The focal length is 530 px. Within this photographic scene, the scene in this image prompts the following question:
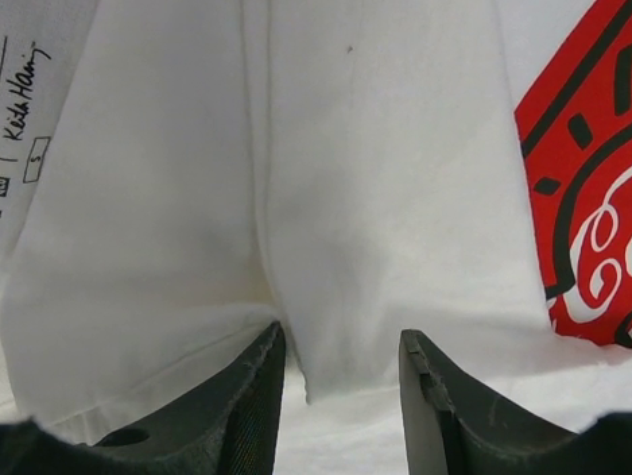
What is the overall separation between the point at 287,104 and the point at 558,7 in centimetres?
7.8

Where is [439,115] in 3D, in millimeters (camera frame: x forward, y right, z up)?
(141, 33, 32)

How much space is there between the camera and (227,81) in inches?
4.74

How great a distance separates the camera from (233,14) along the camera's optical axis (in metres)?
0.113

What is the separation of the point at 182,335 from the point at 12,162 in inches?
2.52

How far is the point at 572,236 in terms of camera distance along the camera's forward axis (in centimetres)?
20.3

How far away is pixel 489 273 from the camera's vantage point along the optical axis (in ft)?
0.602

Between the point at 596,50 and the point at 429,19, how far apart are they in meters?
0.063

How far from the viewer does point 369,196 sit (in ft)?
0.489

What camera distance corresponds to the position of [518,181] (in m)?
0.164

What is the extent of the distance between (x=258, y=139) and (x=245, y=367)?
54 mm

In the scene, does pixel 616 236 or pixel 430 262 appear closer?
pixel 430 262

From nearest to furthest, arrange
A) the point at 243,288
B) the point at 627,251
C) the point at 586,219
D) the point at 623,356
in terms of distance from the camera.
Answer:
the point at 243,288
the point at 586,219
the point at 627,251
the point at 623,356

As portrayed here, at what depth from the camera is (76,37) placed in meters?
0.106

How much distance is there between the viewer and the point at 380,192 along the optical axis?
14.9 cm

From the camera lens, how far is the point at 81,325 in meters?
0.143

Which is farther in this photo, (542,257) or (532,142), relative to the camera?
(542,257)

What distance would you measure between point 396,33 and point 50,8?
0.071 metres

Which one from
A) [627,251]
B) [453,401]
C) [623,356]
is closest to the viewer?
[453,401]

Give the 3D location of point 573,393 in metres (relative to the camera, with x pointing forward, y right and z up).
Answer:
(0.296, 0.152, -0.092)

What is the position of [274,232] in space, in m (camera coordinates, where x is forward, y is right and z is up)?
(0.147, -0.011, 0.001)

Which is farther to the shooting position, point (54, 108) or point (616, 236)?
point (616, 236)

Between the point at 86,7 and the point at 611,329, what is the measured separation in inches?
10.75
